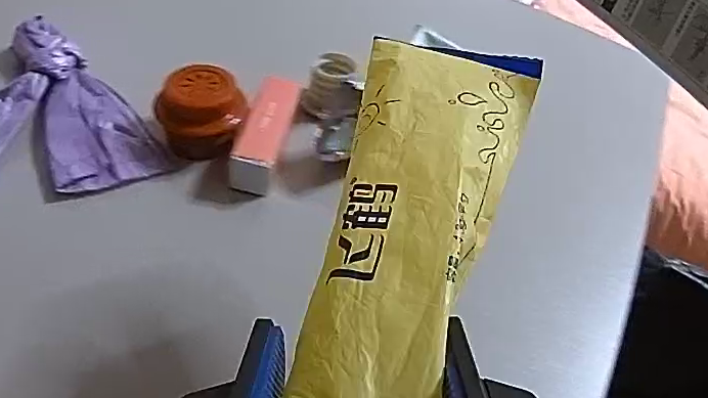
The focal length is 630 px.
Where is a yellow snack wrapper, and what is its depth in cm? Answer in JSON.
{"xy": [408, 266], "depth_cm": 11.7}
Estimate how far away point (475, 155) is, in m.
0.137
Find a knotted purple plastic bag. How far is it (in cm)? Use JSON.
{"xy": [50, 123], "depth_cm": 28.7}
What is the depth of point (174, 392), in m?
0.211
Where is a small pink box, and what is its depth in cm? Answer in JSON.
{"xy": [265, 133], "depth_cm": 28.8}
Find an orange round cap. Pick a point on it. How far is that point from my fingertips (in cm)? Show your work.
Where the fingertips would meet: pixel (361, 362), depth: about 13.1 cm
Orange round cap: pixel (198, 97), depth: about 28.0 cm
Forward = object depth - fingertip depth = 28.0 - 13.1 = 14.9 cm
Right of the fingertips: about -7.5 cm
Down from the fingertips: about -8.1 cm
Distance = sqrt(forward^2 + right^2 + down^2) = sqrt(14.9^2 + (-7.5)^2 + (-8.1)^2) = 18.5 cm
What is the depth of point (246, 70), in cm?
35.5
